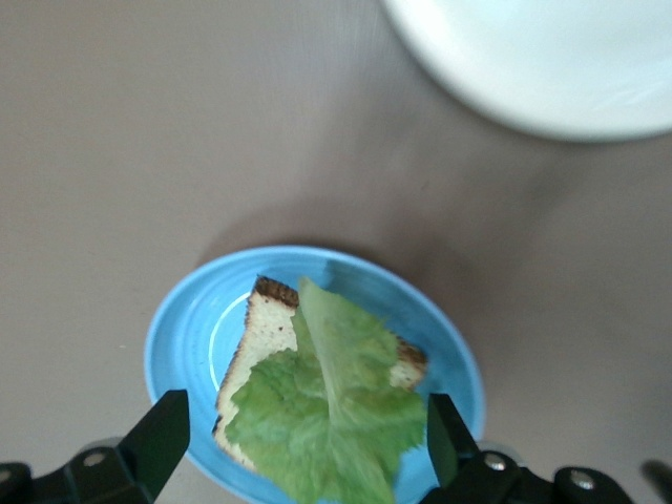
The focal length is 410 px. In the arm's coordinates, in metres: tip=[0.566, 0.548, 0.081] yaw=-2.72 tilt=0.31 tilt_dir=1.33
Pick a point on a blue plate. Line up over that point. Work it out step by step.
Blue plate: pixel (196, 326)
Where the gripper would land: (334, 338)
Error right in the picture ≈ -0.088 m
Error up in the picture ≈ -0.012 m (measured in the arm's xy plane; from this camera angle, the point appears above the landing spot)
Picture right, in the arm's axes = (cos(yaw), sin(yaw)) = (cos(-2.72), sin(-2.72)) = (-0.912, -0.409)
Picture up, in the arm's axes = (-sin(yaw), cos(yaw)) = (0.409, -0.912)
Move = error right × picture right + error up × picture up = -0.088 × (-0.912, -0.409) + (-0.012) × (0.409, -0.912) = (0.075, 0.047) m
New position = tip + move = (0.566, 0.548) + (0.075, 0.047) = (0.641, 0.595) m
Length of the move = √(0.075² + 0.047²) = 0.089 m
Lined up before the move (within 0.02 m)? 0.089 ≥ 0.02, so no
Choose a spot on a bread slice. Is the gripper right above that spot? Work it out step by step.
Bread slice: pixel (271, 301)
Where the gripper would land: (334, 338)
Error right in the picture ≈ -0.039 m
Error up in the picture ≈ 0.009 m
Picture right, in the arm's axes = (cos(yaw), sin(yaw)) = (cos(-2.72), sin(-2.72)) = (-0.912, -0.409)
Picture up, in the arm's axes = (-sin(yaw), cos(yaw)) = (0.409, -0.912)
Move = error right × picture right + error up × picture up = -0.039 × (-0.912, -0.409) + 0.009 × (0.409, -0.912) = (0.039, 0.008) m
New position = tip + move = (0.566, 0.548) + (0.039, 0.008) = (0.605, 0.556) m
Length of the move = √(0.039² + 0.008²) = 0.040 m
Lined up (within 0.02 m)? 0.040 ≥ 0.02, so no
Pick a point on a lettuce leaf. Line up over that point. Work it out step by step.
Lettuce leaf: pixel (322, 424)
Where the gripper would land: (334, 338)
Error right in the picture ≈ -0.007 m
Error up in the picture ≈ -0.057 m
Picture right, in the arm's axes = (cos(yaw), sin(yaw)) = (cos(-2.72), sin(-2.72)) = (-0.912, -0.409)
Picture up, in the arm's axes = (-sin(yaw), cos(yaw)) = (0.409, -0.912)
Move = error right × picture right + error up × picture up = -0.007 × (-0.912, -0.409) + (-0.057) × (0.409, -0.912) = (-0.017, 0.055) m
New position = tip + move = (0.566, 0.548) + (-0.017, 0.055) = (0.549, 0.603) m
Length of the move = √((-0.017)² + 0.055²) = 0.058 m
Lined up before the move (within 0.02 m)? 0.058 ≥ 0.02, so no
